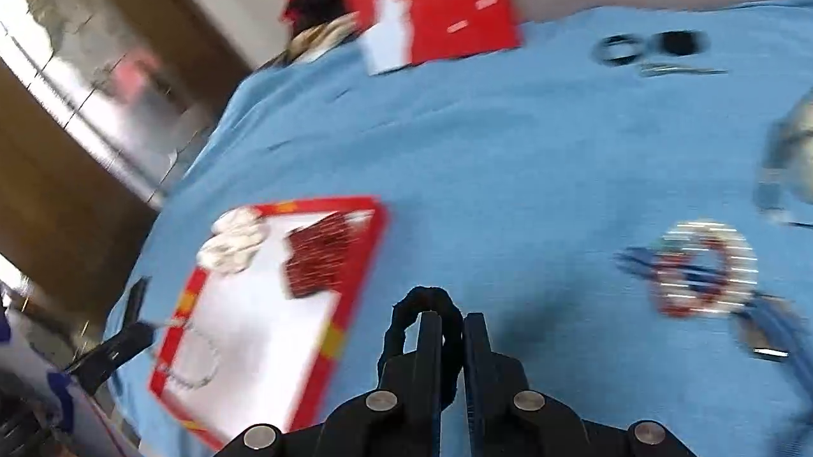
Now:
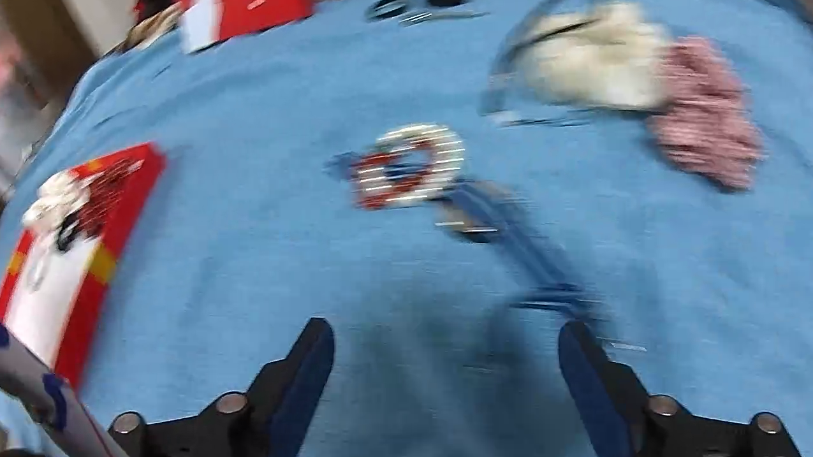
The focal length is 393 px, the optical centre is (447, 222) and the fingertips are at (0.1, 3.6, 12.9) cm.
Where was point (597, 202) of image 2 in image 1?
out of view
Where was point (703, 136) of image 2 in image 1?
out of view
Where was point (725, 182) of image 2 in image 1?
out of view
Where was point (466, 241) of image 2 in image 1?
[755, 357]
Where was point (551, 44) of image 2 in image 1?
out of view
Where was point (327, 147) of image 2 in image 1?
[605, 233]
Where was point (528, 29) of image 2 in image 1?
[801, 121]
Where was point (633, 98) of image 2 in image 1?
out of view
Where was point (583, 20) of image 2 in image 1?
out of view
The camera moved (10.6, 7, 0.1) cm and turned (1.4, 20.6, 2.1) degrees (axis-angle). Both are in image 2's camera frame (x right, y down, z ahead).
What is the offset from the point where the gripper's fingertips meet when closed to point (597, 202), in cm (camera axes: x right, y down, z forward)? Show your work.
Same point in image 1: out of view, so can't triangulate
Depth ≈ 21.3 cm
Right of the camera ≈ 8.6 cm
Down from the camera ≈ -1.1 cm
Offset = (right, down, depth) - fingertips = (8.6, -1.1, 21.3) - (0.1, 3.6, 12.9) = (8.5, -4.7, 8.4) cm
Would closing now pinch that exact spot? no
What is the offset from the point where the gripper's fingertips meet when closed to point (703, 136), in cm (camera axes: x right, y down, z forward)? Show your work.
Same point in image 1: out of view, so can't triangulate
Depth ≈ 18.8 cm
Right of the camera ≈ 14.9 cm
Down from the camera ≈ -4.9 cm
Offset = (right, down, depth) - fingertips = (14.9, -4.9, 18.8) - (0.1, 3.6, 12.9) = (14.8, -8.5, 5.9) cm
Would closing now pinch that exact spot? no
